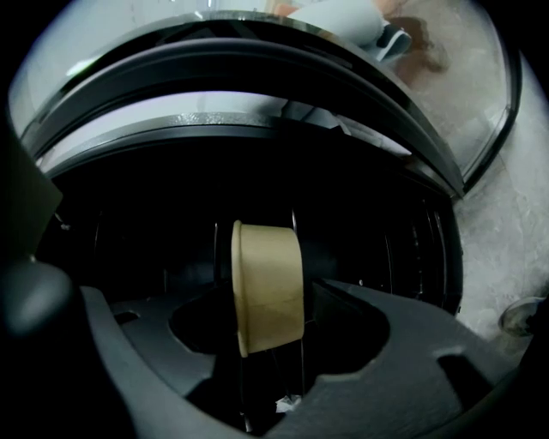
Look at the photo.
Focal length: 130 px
As far as I can tell, the surface at (259, 286) is 7.7 cm from the camera.
The camera is separated from the tan container at pixel (267, 266) by 8.2 cm.
Taking depth into account, the surface at (256, 279) and the tan container at pixel (267, 266) are 1.1 cm apart.
A string stretched from the surface at (272, 267) to the surface at (259, 286) would measure 1.5 cm.
Seen from the camera, the surface at (256, 279) lies at a depth of 7.8 cm.
The scene depth at the surface at (272, 267) is 8.3 cm.
